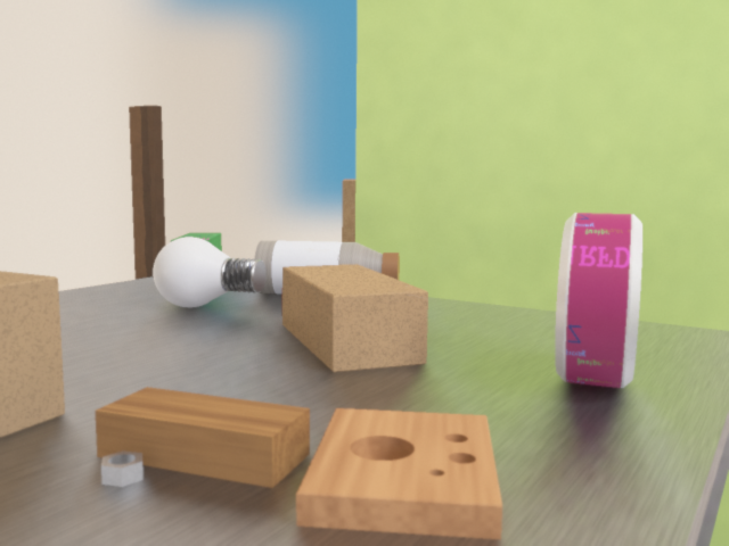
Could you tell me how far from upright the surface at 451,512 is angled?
~0°.
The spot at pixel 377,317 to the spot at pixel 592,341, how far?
~11 cm.
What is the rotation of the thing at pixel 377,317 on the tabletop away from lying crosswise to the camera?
~71°.
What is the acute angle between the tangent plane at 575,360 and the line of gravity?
~33°.
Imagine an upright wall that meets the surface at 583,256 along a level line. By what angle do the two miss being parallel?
~35°.
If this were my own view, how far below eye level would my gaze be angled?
~8°.
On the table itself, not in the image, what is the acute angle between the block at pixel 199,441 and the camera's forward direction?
~71°.
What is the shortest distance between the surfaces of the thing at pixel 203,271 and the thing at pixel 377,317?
~5 cm.
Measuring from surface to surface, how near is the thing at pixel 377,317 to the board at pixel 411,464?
~9 cm.
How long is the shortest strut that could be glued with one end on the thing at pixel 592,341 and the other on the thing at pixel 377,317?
~7 cm.
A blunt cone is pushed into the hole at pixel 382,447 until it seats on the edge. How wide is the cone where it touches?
~2 cm.
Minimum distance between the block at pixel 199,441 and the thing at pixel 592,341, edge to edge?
~13 cm.
